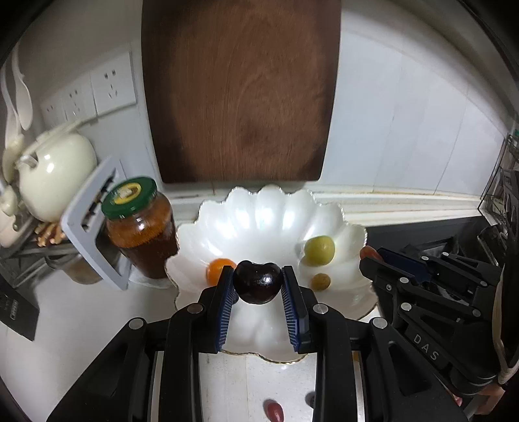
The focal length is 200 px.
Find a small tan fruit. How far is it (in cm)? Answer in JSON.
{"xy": [321, 281], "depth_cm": 26.2}
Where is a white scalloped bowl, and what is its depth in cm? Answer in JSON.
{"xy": [269, 208], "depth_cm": 35.5}
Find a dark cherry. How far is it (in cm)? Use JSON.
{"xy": [257, 281], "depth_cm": 10.8}
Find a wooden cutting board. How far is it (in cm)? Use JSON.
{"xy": [240, 91], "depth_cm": 22.2}
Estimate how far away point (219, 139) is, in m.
0.27
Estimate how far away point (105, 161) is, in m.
0.24
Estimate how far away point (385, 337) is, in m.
0.05
